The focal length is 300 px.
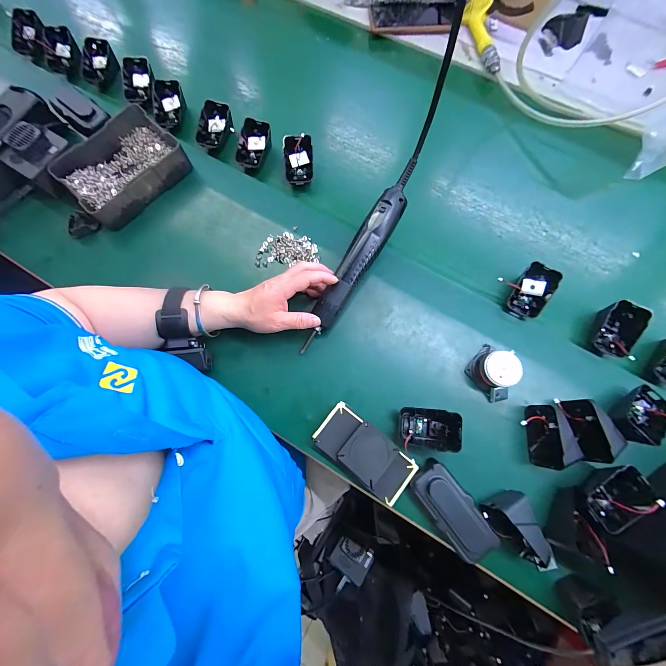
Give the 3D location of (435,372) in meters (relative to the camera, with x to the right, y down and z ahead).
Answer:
(0.136, 0.052, 0.397)

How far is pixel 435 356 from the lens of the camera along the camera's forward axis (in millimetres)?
400

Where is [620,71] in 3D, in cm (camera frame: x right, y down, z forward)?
(51.7, -47.0, 53.6)

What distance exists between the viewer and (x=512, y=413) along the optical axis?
37.7cm

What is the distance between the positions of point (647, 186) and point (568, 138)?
144mm

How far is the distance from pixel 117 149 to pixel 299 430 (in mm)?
513

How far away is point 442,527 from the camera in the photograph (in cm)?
33.1

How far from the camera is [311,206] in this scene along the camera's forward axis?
0.465 meters

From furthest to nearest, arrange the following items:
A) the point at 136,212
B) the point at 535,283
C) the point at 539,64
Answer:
the point at 539,64
the point at 136,212
the point at 535,283

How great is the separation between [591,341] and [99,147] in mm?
768

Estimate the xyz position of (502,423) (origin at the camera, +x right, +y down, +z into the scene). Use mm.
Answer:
(214, 114, 378)

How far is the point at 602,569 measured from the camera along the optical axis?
11.83 inches

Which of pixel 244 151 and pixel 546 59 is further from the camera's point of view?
pixel 546 59

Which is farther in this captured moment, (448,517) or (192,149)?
(192,149)

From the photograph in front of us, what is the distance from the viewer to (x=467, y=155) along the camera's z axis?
1.764 feet

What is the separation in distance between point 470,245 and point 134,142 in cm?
57.2

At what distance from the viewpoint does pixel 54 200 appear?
447 mm

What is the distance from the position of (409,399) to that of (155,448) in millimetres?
292

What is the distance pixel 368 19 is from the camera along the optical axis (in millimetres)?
602

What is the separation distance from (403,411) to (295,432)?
0.455 feet

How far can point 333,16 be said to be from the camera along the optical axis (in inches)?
22.83

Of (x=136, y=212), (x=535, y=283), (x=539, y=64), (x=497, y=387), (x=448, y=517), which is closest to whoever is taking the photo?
(x=448, y=517)

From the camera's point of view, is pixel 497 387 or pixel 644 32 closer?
pixel 497 387
